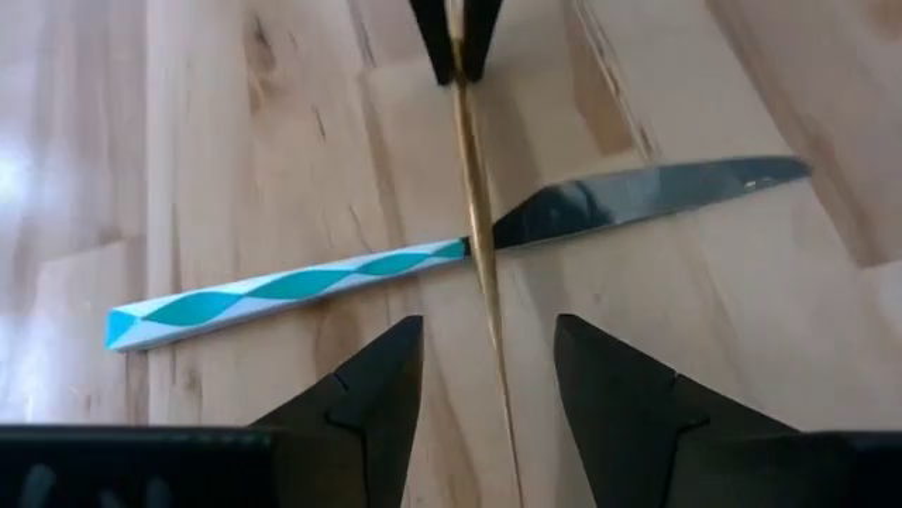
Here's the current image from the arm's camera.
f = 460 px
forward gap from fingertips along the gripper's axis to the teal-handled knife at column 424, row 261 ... 3.5 centimeters
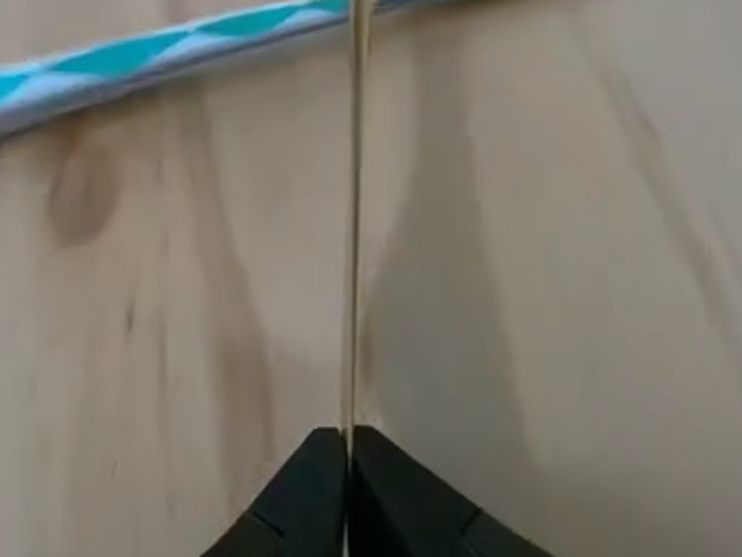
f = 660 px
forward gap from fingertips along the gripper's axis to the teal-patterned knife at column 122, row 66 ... 5.8 centimeters
